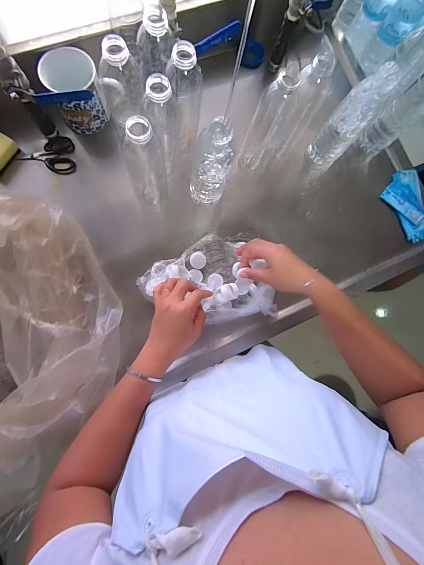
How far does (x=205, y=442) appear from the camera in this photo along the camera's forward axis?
0.767 feet

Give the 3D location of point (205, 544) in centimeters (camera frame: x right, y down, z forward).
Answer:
(-0.4, 17.7, 18.5)

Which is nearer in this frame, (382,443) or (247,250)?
(382,443)

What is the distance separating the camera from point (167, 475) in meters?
0.231

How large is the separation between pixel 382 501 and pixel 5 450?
508 millimetres

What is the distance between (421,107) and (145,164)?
1.743ft

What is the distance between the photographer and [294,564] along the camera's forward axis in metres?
0.169

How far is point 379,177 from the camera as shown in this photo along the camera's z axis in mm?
612

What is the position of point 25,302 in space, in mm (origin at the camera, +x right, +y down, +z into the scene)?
(-326, 35, 479)

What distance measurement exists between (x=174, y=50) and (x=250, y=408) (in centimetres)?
46.4

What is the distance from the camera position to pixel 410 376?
37.1 centimetres

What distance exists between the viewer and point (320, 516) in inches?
7.48

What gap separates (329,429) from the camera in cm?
25.2

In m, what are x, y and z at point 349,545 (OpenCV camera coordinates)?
(0.088, 0.169, 0.176)

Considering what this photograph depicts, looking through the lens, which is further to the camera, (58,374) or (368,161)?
(368,161)

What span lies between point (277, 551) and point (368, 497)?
0.075 metres

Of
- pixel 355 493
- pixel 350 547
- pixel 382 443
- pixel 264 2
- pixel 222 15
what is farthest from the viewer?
pixel 222 15

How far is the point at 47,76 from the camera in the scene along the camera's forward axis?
0.457m

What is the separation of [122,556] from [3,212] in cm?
46.6

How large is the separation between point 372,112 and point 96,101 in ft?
1.539

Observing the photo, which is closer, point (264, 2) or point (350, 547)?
point (350, 547)

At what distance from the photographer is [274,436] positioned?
253mm

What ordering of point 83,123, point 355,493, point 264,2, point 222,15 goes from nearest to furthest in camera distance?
point 355,493 → point 83,123 → point 264,2 → point 222,15
